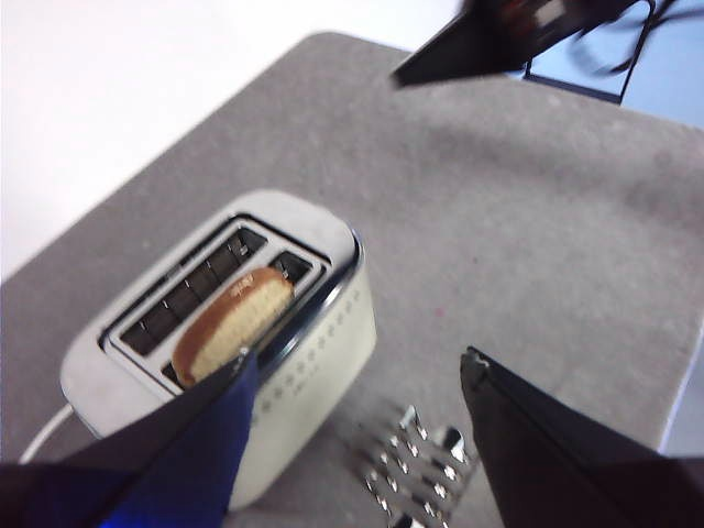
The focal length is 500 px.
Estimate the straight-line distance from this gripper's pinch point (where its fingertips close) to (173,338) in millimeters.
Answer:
307

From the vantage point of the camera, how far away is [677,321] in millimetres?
555

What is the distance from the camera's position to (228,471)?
10.9 centimetres

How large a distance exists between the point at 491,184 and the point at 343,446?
1.351 feet

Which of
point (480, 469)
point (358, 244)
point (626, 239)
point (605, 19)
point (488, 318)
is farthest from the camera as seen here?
point (626, 239)

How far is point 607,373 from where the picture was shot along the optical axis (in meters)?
0.53

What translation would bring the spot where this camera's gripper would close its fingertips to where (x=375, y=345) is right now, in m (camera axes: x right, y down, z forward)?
(0.018, 0.067, 0.443)

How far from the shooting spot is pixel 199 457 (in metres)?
0.09

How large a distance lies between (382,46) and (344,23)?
0.568 ft

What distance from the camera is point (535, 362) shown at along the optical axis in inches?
21.39

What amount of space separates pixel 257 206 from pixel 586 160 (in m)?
0.49

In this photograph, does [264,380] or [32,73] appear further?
[32,73]

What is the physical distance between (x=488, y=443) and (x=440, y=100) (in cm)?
79.5

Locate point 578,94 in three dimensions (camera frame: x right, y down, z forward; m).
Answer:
(0.350, -0.274, 0.807)

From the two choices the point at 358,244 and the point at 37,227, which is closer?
the point at 358,244

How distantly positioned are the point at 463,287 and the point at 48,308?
1.742ft

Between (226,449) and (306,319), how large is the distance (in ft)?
0.95

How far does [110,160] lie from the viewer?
0.75 m

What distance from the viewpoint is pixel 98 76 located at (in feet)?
2.22

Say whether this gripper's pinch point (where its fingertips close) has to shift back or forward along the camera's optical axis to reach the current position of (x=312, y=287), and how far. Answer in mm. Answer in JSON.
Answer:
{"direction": "forward", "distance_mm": 280}

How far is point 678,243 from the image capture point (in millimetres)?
615

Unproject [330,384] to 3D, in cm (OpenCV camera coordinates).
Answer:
(-2.8, 11.4, 47.3)

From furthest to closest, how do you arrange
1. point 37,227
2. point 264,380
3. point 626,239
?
point 37,227 > point 626,239 > point 264,380

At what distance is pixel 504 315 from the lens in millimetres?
582

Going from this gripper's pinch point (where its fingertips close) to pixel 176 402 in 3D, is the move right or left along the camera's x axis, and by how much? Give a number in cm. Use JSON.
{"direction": "left", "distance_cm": 3.6}

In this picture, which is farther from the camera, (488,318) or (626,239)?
(626,239)

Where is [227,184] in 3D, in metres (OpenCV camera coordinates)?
(-0.202, -0.122, 0.758)
